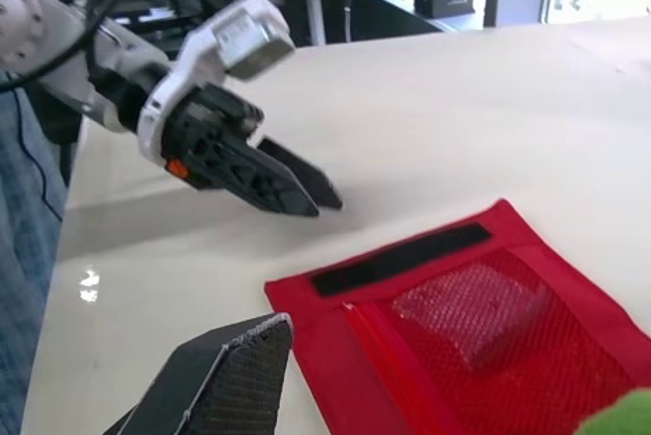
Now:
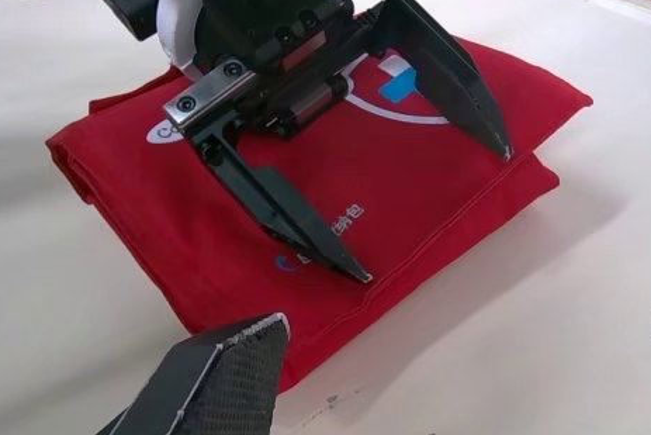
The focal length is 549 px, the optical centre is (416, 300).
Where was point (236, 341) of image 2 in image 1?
on the gripper
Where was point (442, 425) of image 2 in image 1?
out of view
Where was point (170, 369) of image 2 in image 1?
on the gripper
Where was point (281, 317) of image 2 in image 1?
on the gripper
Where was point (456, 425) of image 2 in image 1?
out of view
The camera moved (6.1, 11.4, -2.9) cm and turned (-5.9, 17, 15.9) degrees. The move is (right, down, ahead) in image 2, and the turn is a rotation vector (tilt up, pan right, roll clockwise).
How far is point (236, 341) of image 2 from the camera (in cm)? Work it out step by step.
Same point in image 1: it moves with the camera, so can't triangulate
Depth by eye ≈ 8.2 cm
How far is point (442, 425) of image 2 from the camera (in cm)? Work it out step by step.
Same point in image 1: out of view, so can't triangulate
Depth by eye ≈ 19.0 cm
